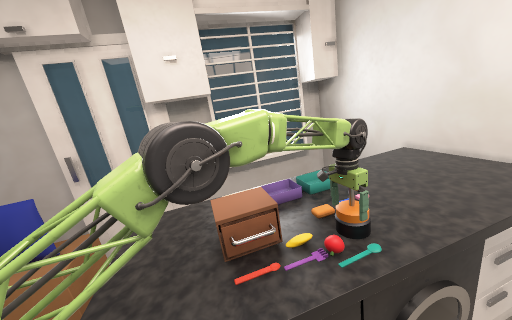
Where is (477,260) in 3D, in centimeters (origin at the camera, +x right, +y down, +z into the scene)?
(86.4, 39.2, 79.2)

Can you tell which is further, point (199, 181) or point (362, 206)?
point (362, 206)

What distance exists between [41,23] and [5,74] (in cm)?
63.0

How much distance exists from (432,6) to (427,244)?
4.724 feet

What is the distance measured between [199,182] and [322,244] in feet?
1.904

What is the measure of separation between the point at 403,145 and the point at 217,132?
1783 millimetres

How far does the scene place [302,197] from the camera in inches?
41.81

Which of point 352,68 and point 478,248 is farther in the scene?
point 352,68

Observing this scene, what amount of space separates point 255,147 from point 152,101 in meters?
1.602

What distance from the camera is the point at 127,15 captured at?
4.887ft

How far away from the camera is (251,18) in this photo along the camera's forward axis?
1920 millimetres

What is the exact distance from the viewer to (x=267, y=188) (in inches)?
45.38

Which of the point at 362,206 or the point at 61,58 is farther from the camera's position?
the point at 61,58

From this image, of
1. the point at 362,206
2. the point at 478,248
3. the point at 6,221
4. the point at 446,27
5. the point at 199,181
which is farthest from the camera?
the point at 6,221

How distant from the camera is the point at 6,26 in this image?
1344 millimetres

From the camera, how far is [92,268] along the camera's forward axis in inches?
63.97

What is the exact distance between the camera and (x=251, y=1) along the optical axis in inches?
69.04

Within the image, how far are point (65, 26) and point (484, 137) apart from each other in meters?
2.765

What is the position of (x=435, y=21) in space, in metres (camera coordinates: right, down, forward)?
(1.092, -0.842, 1.236)

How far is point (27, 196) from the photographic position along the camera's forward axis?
1.828m

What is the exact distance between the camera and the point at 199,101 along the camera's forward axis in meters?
2.093

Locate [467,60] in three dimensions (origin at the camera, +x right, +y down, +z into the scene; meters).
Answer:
(1.185, -0.558, 1.139)

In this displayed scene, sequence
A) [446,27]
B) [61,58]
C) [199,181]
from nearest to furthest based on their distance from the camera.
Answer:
1. [199,181]
2. [446,27]
3. [61,58]
